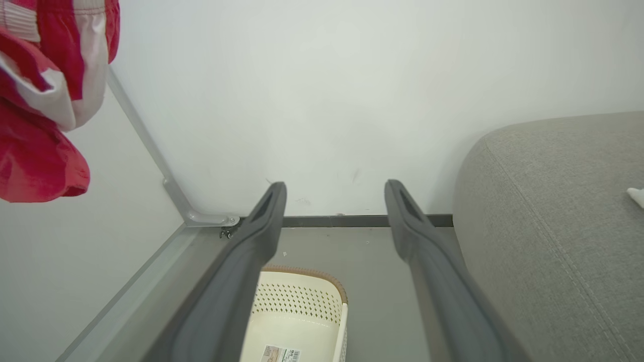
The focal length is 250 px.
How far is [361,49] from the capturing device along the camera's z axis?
0.477 metres

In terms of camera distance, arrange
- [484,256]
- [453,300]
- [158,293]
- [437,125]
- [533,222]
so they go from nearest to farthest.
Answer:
[453,300] < [533,222] < [484,256] < [437,125] < [158,293]

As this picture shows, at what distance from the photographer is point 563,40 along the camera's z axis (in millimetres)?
393

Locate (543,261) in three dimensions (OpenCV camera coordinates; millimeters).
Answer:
(225, 83, 245)

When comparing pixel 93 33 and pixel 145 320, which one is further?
pixel 145 320

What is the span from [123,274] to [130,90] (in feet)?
1.594

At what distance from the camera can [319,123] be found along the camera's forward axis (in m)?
0.589

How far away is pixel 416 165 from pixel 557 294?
1.316 ft

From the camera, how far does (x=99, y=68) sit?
0.163 meters

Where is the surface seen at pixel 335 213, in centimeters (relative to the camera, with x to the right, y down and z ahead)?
(4.2, 10.1, 74.7)

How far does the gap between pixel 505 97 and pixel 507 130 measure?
9.0 centimetres

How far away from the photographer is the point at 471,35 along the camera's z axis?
0.423 m

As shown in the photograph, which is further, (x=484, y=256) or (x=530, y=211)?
(x=484, y=256)

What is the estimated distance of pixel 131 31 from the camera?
55.2 cm

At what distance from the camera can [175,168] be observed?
0.774m

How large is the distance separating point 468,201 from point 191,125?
2.225ft

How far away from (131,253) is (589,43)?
1084 millimetres

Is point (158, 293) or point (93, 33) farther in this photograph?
point (158, 293)

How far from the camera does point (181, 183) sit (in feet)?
2.641

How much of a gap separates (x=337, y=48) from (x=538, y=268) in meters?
0.463

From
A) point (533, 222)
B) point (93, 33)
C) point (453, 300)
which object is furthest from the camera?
point (533, 222)

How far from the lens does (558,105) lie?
45.0 centimetres

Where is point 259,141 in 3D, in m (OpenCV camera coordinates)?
(-0.162, -0.101, 0.653)
